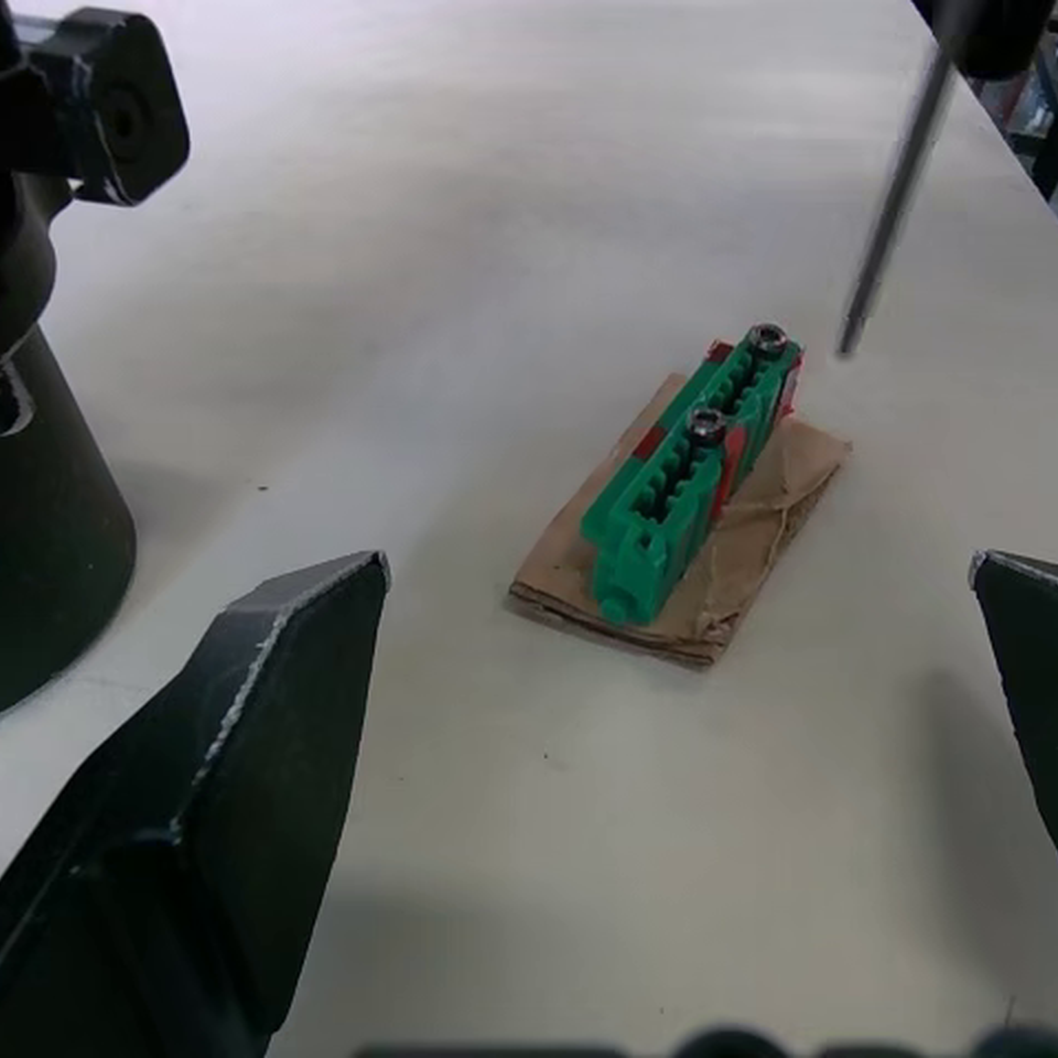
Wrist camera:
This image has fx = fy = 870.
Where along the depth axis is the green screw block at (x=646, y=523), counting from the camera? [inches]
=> 3.9 inches.
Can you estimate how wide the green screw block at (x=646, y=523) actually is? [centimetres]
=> 1.2 centimetres.
